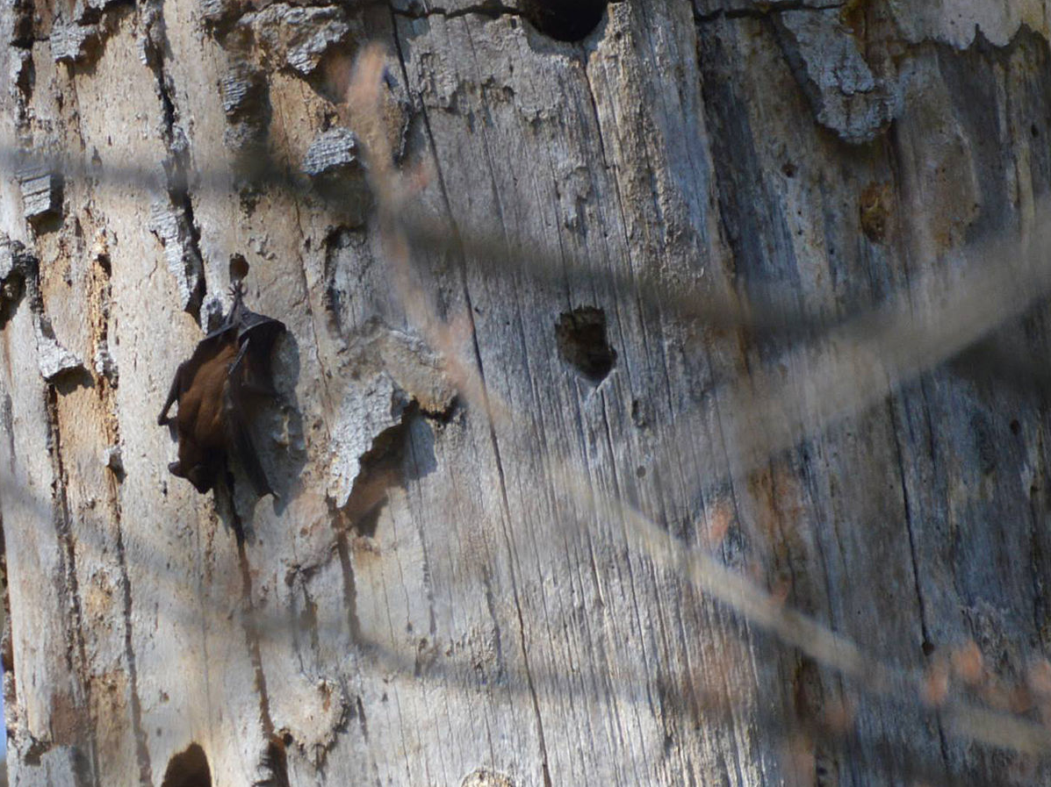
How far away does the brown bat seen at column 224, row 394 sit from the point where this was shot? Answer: The depth is 69.1 cm.
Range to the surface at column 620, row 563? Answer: Depth: 65.6 cm.
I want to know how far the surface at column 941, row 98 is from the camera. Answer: I'd say 70.1 cm.
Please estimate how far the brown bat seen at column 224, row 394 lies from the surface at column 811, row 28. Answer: Close to 25.5 cm.
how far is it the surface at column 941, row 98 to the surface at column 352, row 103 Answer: My estimate is 22.0 cm.
